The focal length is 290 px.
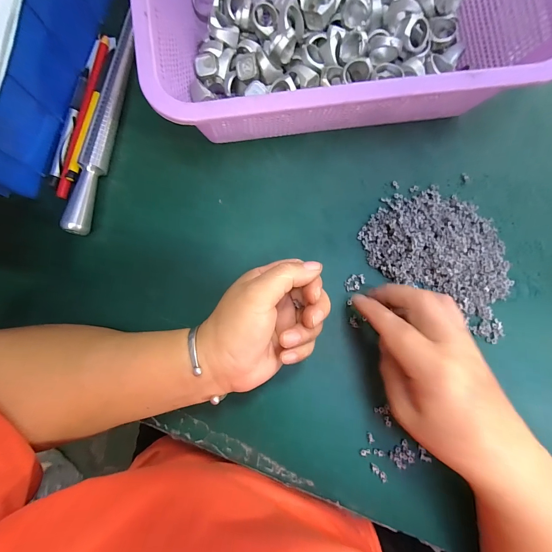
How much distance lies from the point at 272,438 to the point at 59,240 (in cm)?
26.4

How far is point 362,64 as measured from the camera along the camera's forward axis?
24.9 cm

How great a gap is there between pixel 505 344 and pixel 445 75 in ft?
0.717

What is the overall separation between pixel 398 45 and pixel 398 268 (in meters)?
0.176

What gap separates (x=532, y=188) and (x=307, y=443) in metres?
0.312

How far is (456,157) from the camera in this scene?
282mm

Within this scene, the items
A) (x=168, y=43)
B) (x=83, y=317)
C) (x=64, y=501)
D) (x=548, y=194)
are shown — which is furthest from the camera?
(x=548, y=194)

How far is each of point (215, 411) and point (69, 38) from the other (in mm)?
357

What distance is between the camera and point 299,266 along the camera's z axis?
0.659 ft

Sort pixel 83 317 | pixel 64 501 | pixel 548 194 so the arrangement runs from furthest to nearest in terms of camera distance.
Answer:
pixel 548 194 > pixel 83 317 > pixel 64 501

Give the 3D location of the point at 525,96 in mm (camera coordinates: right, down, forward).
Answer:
(241, -174, 294)

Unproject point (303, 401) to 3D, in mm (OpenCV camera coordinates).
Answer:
(23, 109, 246)

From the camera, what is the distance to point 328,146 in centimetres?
27.9

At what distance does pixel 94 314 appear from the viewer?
25.6cm

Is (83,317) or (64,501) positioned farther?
(83,317)

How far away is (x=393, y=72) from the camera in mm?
246

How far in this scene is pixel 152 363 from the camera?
7.55 inches

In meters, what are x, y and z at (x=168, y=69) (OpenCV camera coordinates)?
(-0.081, -0.154, 0.215)

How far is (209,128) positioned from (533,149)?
1.002 feet

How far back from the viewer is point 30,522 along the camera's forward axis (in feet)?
0.429

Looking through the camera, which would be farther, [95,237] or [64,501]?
[95,237]

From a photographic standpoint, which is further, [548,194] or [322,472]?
[548,194]

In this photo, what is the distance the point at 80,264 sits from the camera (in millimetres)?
258
